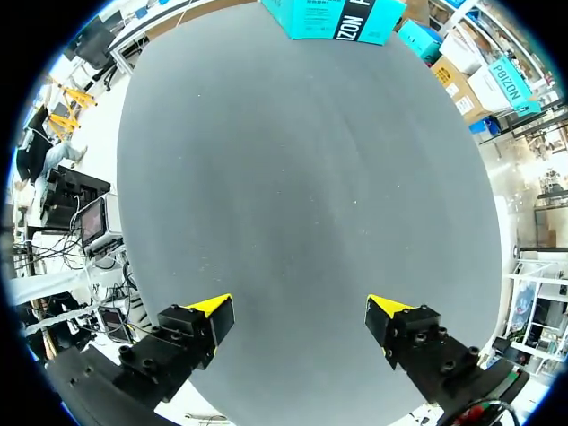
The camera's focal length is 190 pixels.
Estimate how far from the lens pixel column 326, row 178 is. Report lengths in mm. Approximately 214 millimetres
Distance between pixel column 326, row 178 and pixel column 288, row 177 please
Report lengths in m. Approximately 0.044 metres
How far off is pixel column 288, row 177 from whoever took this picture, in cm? Approximately 21.3 centimetres
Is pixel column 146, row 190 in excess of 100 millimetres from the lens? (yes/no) Yes
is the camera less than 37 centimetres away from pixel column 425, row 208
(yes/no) Yes
